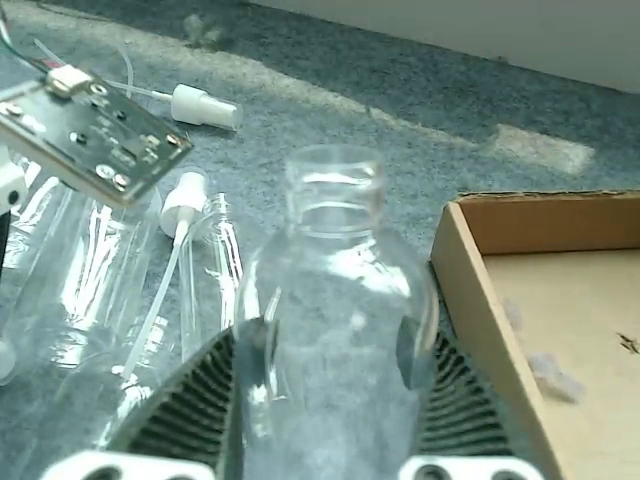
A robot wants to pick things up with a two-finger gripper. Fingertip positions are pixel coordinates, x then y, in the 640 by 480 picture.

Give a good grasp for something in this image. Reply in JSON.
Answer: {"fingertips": [[152, 210], [232, 220]]}

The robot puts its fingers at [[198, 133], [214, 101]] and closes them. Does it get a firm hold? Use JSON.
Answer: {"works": true}

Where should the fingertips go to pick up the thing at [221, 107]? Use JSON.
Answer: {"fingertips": [[199, 146], [215, 92]]}

